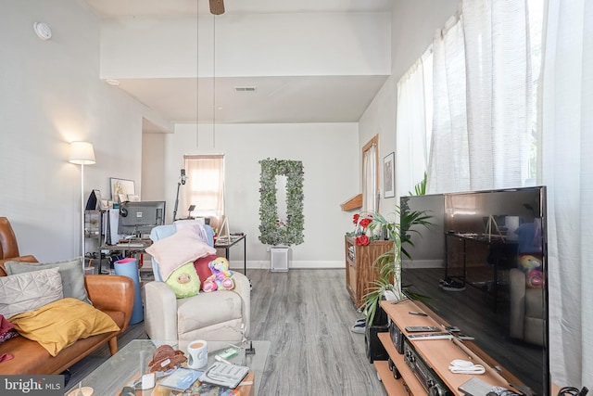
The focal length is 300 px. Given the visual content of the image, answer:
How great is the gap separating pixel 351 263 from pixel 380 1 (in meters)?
3.15

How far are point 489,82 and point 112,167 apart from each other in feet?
14.2

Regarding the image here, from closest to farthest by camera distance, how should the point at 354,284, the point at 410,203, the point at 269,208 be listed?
the point at 410,203
the point at 354,284
the point at 269,208

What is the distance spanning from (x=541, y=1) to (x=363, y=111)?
3855 millimetres

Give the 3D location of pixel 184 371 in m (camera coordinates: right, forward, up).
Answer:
(-0.56, 1.50, -0.87)

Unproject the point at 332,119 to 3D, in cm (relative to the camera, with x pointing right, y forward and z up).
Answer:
(67, 563, 149)

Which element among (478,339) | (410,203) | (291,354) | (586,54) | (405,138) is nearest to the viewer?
(586,54)

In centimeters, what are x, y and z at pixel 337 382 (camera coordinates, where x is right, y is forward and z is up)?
(29, 207, -128)

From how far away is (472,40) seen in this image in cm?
170

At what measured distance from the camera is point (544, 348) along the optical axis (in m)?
0.94

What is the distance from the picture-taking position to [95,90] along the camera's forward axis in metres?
3.75

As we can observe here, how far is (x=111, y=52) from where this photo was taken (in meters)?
3.79

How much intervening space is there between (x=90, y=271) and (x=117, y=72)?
2454 mm

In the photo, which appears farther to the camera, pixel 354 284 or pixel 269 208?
pixel 269 208

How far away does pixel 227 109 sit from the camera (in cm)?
505

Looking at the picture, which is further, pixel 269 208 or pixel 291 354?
pixel 269 208

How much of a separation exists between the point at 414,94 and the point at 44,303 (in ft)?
10.9

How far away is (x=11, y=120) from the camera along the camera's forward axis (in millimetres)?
2652

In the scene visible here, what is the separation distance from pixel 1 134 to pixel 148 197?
3.52 metres

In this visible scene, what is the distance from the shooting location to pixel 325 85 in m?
4.01

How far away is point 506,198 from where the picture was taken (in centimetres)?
111

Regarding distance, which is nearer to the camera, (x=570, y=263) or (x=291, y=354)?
(x=570, y=263)

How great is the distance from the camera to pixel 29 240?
2842 millimetres
